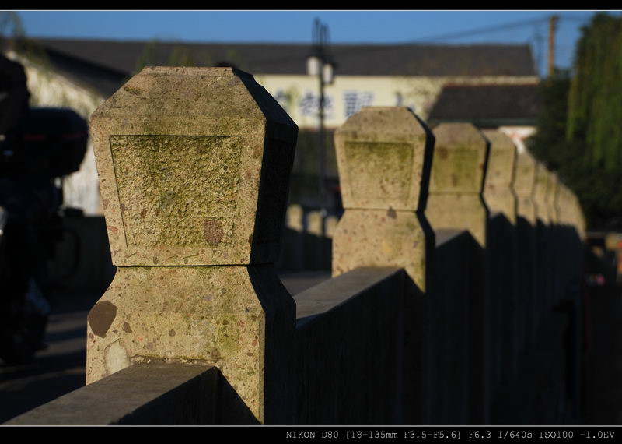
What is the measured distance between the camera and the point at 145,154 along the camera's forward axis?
9.11 feet

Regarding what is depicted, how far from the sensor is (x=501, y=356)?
1162cm

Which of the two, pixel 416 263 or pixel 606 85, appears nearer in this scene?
pixel 416 263

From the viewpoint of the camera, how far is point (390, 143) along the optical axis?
558 cm

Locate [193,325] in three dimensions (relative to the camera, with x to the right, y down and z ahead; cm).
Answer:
(-28, 25, 284)

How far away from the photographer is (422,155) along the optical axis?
18.4ft

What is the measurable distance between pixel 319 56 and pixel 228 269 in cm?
2429

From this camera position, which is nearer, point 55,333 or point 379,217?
point 379,217

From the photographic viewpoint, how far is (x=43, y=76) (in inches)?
1107

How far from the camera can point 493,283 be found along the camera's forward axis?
10297 mm

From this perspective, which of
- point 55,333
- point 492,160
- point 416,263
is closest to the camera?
point 416,263

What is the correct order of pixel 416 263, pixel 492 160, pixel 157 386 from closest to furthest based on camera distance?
pixel 157 386 → pixel 416 263 → pixel 492 160

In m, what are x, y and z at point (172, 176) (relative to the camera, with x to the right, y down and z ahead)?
(-0.33, -0.11, 2.79)

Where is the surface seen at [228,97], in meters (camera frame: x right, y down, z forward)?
(-0.20, -0.29, 2.79)

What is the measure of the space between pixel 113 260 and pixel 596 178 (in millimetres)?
48982

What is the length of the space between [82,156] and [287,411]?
27.5ft

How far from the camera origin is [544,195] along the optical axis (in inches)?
814

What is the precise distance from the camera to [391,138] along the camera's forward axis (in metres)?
5.55

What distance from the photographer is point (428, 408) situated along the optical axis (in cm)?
619

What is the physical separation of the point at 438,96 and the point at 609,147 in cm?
4127

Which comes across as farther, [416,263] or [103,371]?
[416,263]

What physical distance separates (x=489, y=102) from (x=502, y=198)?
58.4 m

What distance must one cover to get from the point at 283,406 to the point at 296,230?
20.0 m
